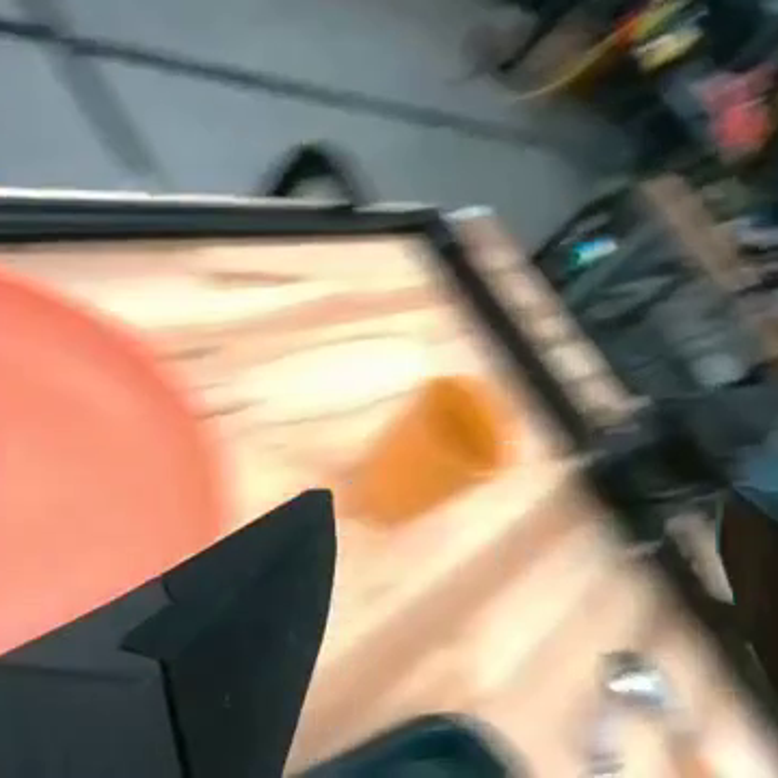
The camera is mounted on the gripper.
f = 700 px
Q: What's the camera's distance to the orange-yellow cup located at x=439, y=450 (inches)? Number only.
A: 17.3
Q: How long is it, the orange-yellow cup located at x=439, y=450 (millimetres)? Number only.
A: 125
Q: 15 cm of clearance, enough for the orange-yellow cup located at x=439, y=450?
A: Yes.
